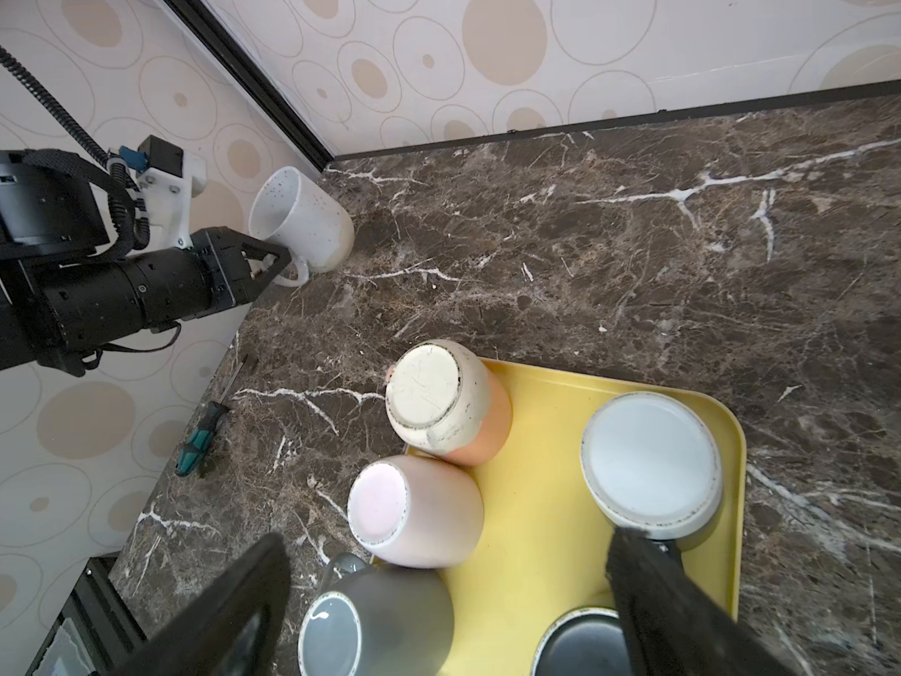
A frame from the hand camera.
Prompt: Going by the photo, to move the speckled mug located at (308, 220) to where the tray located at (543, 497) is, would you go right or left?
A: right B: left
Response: A

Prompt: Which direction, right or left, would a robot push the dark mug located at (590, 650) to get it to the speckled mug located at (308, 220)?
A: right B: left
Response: B

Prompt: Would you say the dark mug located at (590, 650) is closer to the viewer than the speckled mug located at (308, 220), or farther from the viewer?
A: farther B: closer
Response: B

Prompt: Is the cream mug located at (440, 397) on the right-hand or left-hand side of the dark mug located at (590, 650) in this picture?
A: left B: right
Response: A

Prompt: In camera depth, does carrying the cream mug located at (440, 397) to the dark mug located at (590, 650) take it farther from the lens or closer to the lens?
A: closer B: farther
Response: A

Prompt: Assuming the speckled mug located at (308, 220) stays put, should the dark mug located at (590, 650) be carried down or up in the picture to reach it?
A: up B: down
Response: A

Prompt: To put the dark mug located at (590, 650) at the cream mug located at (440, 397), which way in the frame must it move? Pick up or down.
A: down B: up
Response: B

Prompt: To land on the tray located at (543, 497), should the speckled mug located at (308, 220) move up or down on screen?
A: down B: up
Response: A

